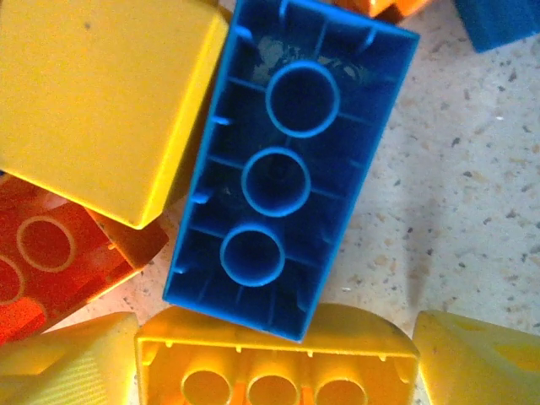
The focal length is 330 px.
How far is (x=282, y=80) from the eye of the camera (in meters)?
0.063

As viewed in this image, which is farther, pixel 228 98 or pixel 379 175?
pixel 379 175

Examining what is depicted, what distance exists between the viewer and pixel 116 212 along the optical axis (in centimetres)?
5.8

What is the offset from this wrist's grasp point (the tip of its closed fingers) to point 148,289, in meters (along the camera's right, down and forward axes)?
(-0.038, -0.010, 0.004)

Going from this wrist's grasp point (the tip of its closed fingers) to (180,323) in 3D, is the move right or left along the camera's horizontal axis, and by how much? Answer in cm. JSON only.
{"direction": "left", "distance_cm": 2.3}

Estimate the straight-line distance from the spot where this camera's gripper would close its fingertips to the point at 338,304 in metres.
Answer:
0.019

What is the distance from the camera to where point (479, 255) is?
0.291 ft

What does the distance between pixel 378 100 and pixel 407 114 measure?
0.073 ft

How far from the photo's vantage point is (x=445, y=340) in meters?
0.077

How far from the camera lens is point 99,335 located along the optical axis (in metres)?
0.074

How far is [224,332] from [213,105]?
5.1 cm

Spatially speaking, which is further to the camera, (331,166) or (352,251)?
(352,251)

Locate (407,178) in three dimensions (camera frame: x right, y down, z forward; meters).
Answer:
(0.035, -0.007, 0.085)

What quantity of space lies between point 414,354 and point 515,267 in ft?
0.138

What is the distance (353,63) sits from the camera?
2.74 inches

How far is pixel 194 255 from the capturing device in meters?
0.076

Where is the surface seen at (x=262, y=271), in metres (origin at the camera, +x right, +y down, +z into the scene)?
(-0.002, 0.014, 0.071)

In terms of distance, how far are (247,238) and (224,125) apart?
0.026m

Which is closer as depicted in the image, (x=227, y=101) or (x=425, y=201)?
(x=227, y=101)

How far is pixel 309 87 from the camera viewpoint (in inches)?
2.78

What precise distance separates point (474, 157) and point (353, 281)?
4.5 cm

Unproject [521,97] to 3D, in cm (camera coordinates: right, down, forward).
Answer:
(6.0, -2.6, 7.8)

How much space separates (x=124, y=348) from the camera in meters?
0.085
